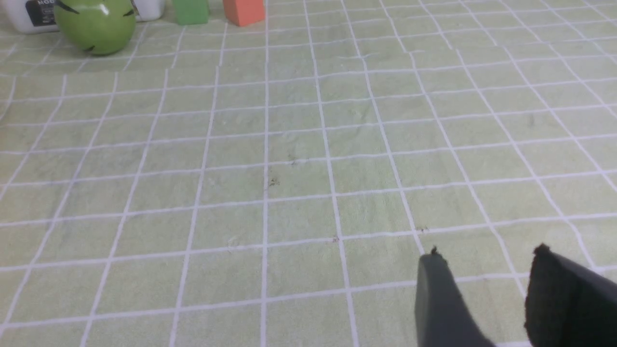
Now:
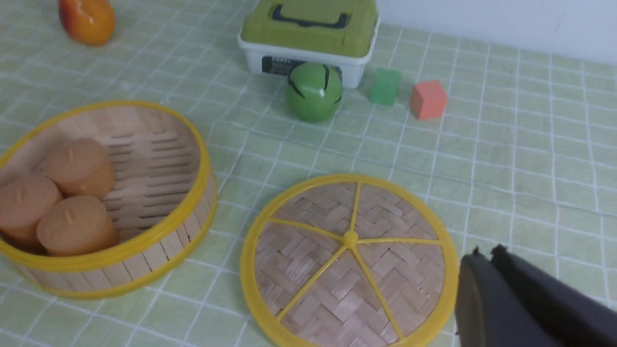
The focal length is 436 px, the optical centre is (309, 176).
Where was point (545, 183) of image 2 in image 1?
[391, 42]
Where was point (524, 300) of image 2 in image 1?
on the gripper
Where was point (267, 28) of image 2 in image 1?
out of view
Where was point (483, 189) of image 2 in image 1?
[328, 62]
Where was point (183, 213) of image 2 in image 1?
out of view
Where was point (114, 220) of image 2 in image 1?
out of view
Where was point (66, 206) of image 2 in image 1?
out of view
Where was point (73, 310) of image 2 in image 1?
out of view
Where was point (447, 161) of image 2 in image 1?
[281, 50]
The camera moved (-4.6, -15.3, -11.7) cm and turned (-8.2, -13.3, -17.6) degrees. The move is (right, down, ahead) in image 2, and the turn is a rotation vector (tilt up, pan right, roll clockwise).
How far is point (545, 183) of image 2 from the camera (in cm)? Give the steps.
Same point in image 1: (391, 42)
Lens distortion: small
With the camera's turn undone = (391, 42) rotated by (8.2, 13.3, 17.6) degrees = (563, 9)
Shift in y = 9 - 183 = -174 px
Pixels from centre = 9 - 176 = -167 px
Depth = (focal length · move down - pixels from centre · move ahead) / shift = (436 · (-15.3) - (-167) · (-11.7)) / (-174) = (-6670.8 - 1953.9) / (-174) = -8624.7 / (-174) = 49.6 cm
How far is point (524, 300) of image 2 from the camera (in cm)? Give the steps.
Same point in image 1: it moves with the camera, so can't triangulate
Depth ≈ 9.4 cm
